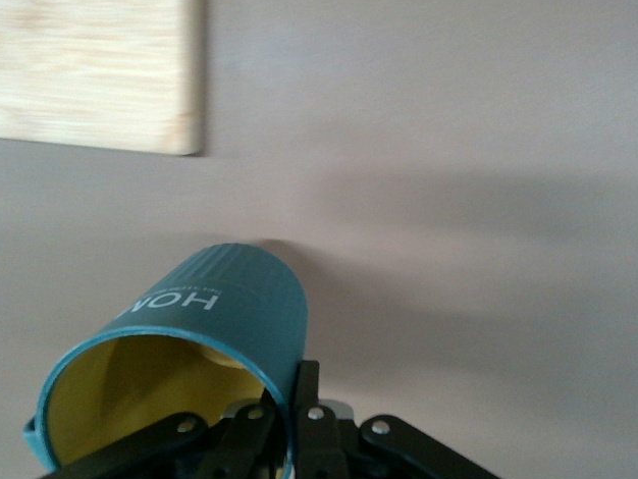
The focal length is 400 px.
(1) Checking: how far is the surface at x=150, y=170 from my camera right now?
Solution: About 22.5 cm.
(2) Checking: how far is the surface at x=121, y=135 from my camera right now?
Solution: About 21.3 cm.
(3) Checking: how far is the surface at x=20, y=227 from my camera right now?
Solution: About 24.7 cm.
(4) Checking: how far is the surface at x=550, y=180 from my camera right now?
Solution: About 19.6 cm.
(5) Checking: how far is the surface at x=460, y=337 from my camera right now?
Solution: About 22.5 cm.
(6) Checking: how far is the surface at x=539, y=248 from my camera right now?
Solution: About 20.5 cm.
